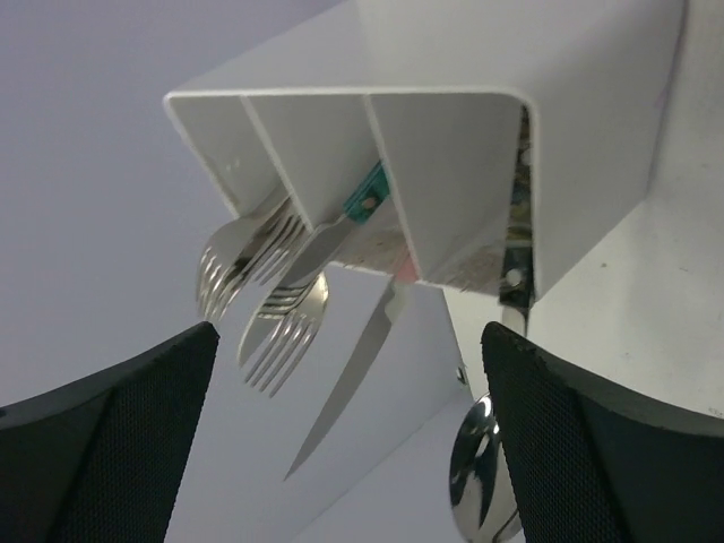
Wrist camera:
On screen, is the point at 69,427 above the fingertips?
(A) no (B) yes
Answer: (A) no
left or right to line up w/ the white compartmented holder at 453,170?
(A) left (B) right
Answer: (B) right
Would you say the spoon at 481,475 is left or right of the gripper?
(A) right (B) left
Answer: (A) right
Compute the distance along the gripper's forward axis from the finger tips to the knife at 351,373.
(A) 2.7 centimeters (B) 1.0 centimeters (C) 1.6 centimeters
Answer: (A) 2.7 centimeters
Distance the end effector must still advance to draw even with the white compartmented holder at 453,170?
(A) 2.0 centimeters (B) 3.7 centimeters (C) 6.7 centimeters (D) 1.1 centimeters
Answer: (C) 6.7 centimeters
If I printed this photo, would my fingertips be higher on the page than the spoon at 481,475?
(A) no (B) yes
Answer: (B) yes
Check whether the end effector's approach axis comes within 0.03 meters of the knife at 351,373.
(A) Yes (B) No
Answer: (B) No
